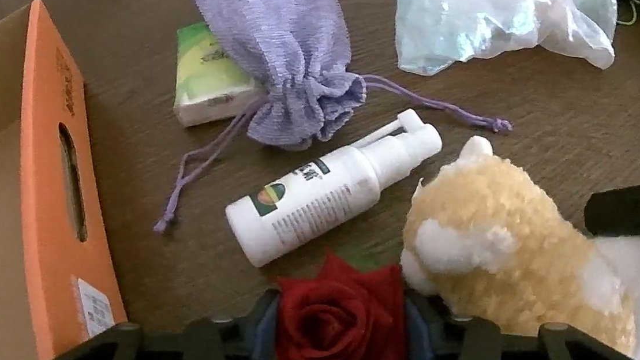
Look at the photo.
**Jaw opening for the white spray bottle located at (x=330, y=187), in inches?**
1.1

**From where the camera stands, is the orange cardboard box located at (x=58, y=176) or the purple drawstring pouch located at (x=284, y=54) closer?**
orange cardboard box

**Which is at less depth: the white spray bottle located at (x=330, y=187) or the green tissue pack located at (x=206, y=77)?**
white spray bottle

